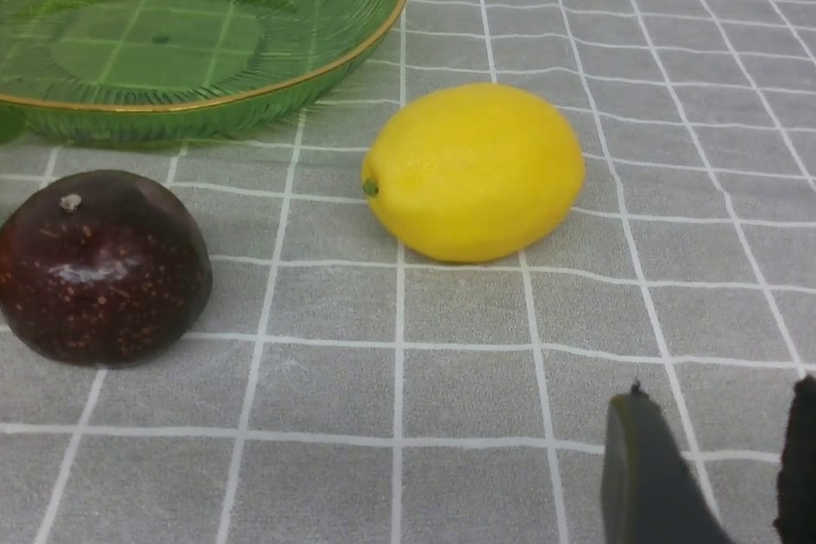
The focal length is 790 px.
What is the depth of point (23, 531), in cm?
22.1
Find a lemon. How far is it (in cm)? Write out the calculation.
Location: (474, 172)
Edge pixels: (379, 219), (569, 124)
Apparent span = sqrt((569 - 379)^2 + (219 - 124)^2) = 212 px
Physical span ≈ 8.0 cm
Distance = focal length * physical span / apparent span = 790 * 8.0 / 212 = 29.8 cm
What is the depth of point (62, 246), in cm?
23.5
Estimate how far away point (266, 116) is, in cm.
34.9
